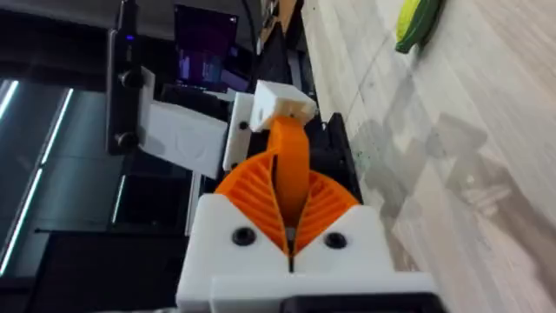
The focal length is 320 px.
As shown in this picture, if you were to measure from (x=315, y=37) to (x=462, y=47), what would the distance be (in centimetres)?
45.3

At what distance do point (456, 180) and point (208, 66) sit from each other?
6.397ft

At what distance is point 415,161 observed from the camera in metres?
0.328

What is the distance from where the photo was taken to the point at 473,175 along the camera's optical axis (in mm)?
257

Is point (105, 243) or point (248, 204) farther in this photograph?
point (105, 243)

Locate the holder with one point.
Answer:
(282, 103)

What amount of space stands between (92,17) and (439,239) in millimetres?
2904

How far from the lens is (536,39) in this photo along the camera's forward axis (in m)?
0.221

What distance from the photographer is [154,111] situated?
31.0 cm

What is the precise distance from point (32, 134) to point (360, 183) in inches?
180.15

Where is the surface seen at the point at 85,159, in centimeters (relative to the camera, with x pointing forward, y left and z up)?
(399.3, 246.2, -9.8)

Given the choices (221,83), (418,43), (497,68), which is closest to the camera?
(497,68)

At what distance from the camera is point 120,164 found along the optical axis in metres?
4.100

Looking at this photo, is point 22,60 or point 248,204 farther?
point 22,60

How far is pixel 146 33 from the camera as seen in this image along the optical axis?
2.963 metres

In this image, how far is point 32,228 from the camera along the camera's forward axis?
3.548 m

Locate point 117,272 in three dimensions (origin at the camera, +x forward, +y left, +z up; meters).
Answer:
(1.537, 0.792, -0.585)

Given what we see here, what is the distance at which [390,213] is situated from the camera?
1.178ft
